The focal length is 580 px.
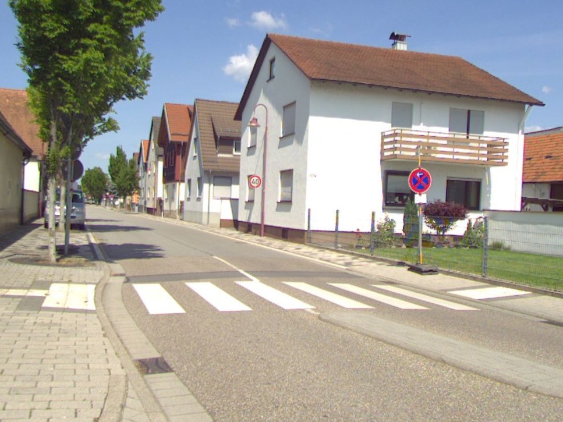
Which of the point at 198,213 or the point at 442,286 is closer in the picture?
the point at 442,286

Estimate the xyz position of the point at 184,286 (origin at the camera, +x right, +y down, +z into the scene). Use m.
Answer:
(-1.78, 1.32, 10.43)

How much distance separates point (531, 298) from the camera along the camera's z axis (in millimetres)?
10700

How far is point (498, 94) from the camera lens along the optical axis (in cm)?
2438

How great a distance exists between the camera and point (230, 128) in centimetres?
4177

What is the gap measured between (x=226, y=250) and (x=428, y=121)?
10731 mm

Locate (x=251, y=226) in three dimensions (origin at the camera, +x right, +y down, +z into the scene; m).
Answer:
(-1.58, 0.75, 30.07)

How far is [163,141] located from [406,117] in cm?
3933

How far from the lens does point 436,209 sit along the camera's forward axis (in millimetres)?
22186

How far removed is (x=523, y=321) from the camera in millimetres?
8575

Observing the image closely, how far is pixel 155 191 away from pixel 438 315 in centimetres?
5911

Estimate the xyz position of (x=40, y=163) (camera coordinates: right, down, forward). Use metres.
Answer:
(-16.75, -3.16, 39.06)

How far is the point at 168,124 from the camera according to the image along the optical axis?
52.7 metres

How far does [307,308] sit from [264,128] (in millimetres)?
20318

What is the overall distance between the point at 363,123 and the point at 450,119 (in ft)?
13.2

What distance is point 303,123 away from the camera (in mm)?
23106

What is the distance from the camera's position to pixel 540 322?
8563mm

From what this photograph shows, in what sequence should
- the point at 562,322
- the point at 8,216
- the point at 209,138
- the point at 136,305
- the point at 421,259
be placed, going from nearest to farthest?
the point at 136,305 < the point at 562,322 < the point at 421,259 < the point at 8,216 < the point at 209,138

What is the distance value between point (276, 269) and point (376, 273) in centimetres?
248

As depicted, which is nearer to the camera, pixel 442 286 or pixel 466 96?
pixel 442 286

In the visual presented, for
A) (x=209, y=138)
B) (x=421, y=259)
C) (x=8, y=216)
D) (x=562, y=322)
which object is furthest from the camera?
(x=209, y=138)

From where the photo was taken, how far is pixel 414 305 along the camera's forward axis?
945 cm

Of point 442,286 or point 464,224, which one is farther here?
point 464,224
